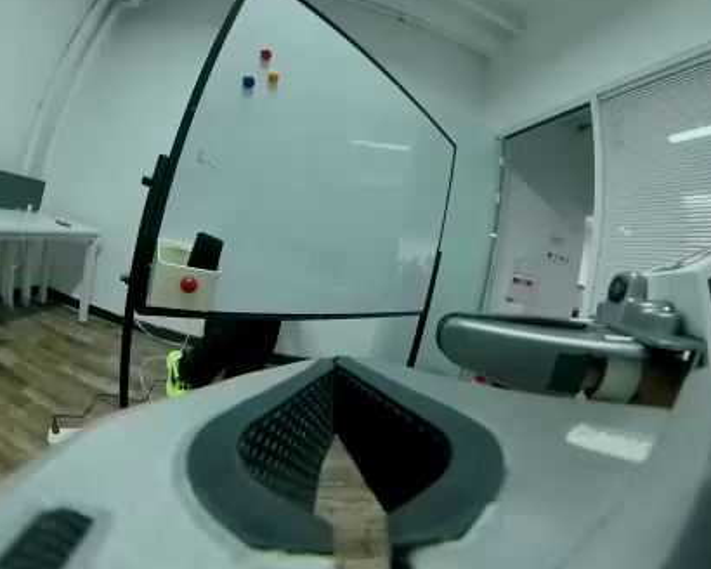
Let me know the depth of point column 515, row 189. Round it.
2.2 meters.
closer to camera: point column 439, row 32 or the box seen at column 176, row 280?
The box seen at column 176, row 280.
what depth is point column 477, row 163 at
Round it.
2.0 meters.
Can you estimate how far the box seen at column 176, row 280 is from point column 304, row 77? Round it.
0.6 meters.
depth of point column 304, row 77
Round it.
0.5 meters.
How far from the camera would you say point column 474, row 172 is? Round it.
2.0 meters.
Please tell me the depth of point column 521, row 245 as seen from the camera. Round it.
2.2 meters.
Tell me how far into the scene point column 122, row 25 sits, measured from the camera. Round it.
1.0 meters.
